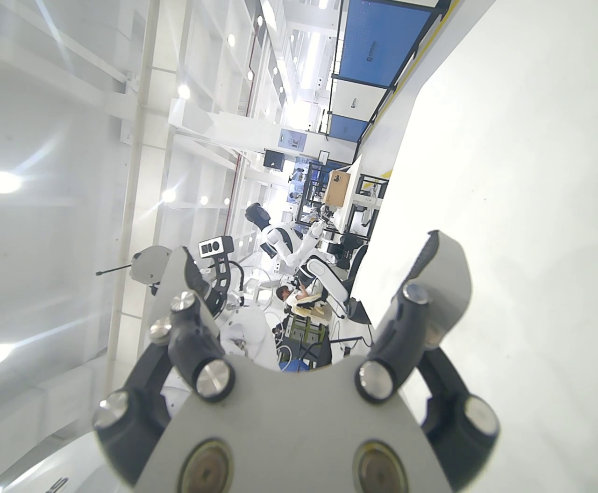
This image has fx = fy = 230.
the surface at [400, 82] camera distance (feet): 9.8
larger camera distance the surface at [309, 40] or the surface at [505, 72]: surface at [309, 40]
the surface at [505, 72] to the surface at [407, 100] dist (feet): 9.3
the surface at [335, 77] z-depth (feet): 10.4
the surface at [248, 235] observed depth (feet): 20.5
